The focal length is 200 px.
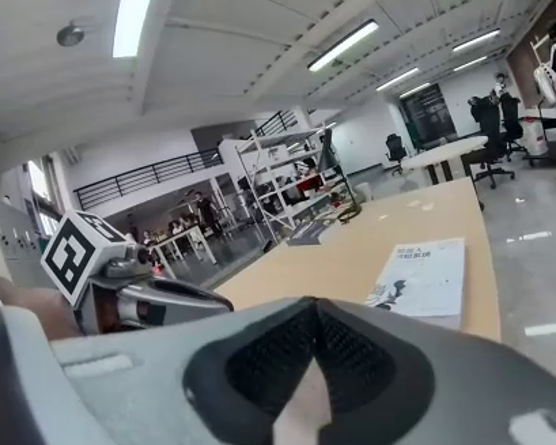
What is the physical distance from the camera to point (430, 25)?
2072mm

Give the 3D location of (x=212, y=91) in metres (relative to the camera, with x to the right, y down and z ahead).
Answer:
(-1.102, -2.023, 2.889)

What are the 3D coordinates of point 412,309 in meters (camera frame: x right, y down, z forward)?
(0.226, 0.158, 0.300)

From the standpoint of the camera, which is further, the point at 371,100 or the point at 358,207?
the point at 371,100

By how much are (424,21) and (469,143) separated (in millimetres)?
2936

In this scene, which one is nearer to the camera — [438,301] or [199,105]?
[438,301]

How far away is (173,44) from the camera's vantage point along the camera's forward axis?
64.12 inches

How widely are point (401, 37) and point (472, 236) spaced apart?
441.2 cm

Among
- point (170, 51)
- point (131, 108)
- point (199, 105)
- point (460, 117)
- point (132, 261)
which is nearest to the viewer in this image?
point (132, 261)

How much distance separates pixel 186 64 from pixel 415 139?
5527 millimetres

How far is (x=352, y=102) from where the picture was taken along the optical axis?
15.875ft

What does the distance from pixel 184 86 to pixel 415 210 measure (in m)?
3.155

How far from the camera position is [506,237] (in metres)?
1.042

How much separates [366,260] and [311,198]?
313.5 centimetres

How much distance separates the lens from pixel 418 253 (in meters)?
0.432

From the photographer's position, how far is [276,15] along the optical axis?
5.437 ft

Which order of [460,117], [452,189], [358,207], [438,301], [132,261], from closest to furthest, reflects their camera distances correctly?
[132,261]
[438,301]
[452,189]
[358,207]
[460,117]

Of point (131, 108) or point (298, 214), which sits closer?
point (131, 108)

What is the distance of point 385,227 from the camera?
731mm

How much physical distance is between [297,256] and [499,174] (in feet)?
10.861

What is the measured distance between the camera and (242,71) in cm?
262.1

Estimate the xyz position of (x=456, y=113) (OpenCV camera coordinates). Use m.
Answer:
(4.748, -2.908, 3.822)

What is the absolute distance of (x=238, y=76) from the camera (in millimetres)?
2734
